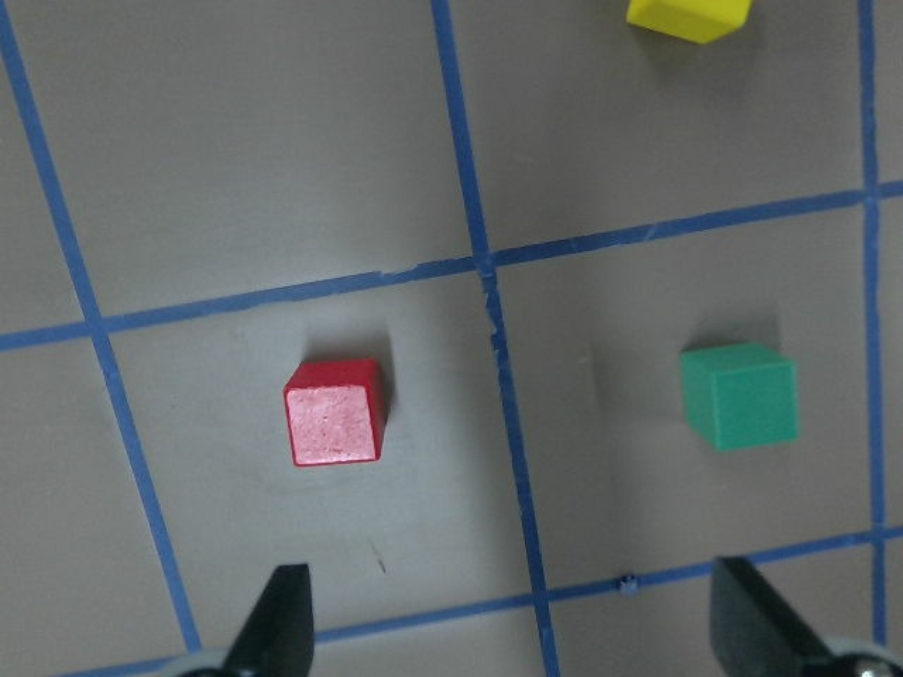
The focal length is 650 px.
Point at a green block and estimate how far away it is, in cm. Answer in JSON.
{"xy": [741, 405], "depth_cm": 38.0}
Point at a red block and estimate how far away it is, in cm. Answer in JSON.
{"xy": [333, 398], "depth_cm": 36.7}
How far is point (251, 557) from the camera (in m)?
0.45
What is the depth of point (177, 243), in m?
0.39
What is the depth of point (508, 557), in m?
0.45
